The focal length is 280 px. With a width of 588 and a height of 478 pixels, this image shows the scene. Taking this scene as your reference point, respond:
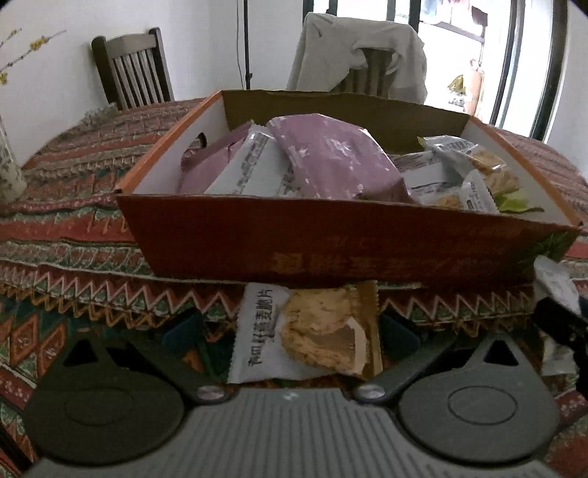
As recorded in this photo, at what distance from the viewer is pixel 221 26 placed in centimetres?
127.4

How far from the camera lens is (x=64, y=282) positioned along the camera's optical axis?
0.545 ft

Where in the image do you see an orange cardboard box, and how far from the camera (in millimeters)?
[331, 246], 144 millimeters

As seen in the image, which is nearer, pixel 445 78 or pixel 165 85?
pixel 165 85

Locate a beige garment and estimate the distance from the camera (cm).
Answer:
(360, 52), 84.8 cm

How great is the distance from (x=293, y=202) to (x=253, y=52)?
176.5 centimetres

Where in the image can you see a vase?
[9,173]

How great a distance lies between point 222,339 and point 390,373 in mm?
105

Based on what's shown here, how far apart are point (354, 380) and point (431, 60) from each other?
12.521 ft

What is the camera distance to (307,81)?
37.10 inches

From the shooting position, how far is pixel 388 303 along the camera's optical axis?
0.539 ft

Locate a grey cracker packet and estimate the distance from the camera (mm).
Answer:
(305, 331), 133 mm

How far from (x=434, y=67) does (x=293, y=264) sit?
3811 millimetres

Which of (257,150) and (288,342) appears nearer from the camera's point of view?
(288,342)

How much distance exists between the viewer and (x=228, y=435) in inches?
1.74

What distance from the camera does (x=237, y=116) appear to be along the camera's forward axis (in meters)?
0.309

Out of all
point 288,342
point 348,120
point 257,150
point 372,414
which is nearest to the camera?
point 372,414

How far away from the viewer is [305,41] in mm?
860

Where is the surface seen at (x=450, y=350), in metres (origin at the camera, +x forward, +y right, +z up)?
(0.078, 0.054, -0.036)

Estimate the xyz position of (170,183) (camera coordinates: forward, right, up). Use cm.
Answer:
(18.5, -8.9, 4.6)

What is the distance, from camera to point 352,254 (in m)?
0.148
